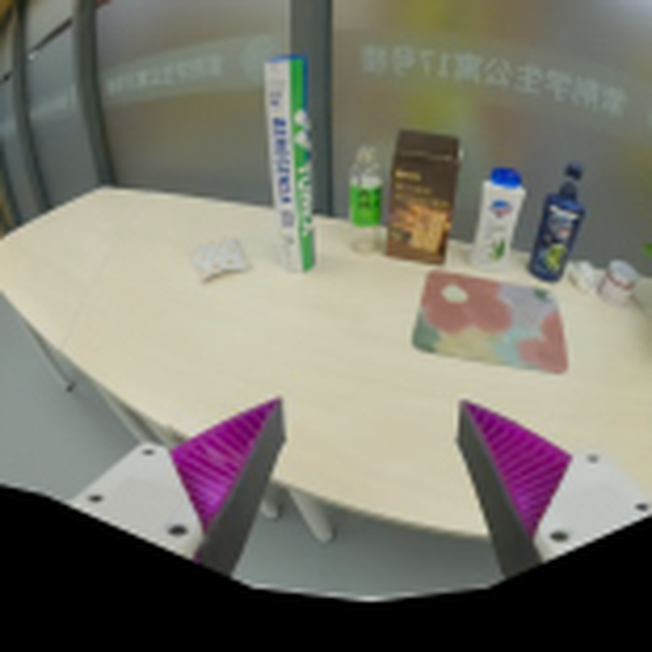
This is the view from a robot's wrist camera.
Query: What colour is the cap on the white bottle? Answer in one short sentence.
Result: The cap on the white bottle is blue.
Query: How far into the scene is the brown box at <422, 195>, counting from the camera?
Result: 23.5 inches.
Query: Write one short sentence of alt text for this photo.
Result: A two-fingered gripper faces a pale table with bottles, a box, a tall tube and a patterned mat on it.
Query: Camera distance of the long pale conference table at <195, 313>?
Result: 24.7 inches.
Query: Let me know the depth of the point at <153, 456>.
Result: 4.1 inches.
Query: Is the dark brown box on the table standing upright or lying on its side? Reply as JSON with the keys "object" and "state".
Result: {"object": "dark brown box", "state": "upright"}
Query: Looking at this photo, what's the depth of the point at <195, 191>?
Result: 42.6 inches.
